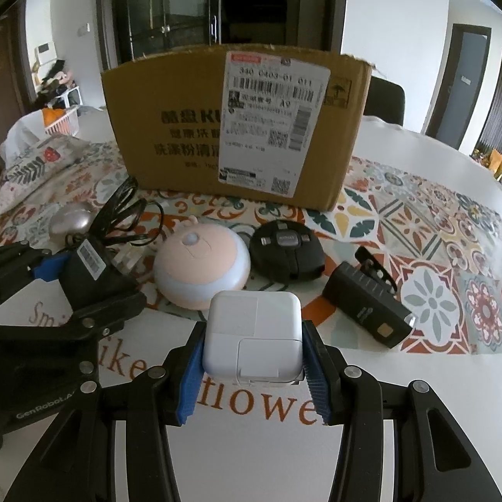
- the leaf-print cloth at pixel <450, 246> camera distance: 21.4 cm
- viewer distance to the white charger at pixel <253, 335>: 10.0 cm
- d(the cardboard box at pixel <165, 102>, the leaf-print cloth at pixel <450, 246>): 33.8 cm
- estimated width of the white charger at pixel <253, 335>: 4.3 cm
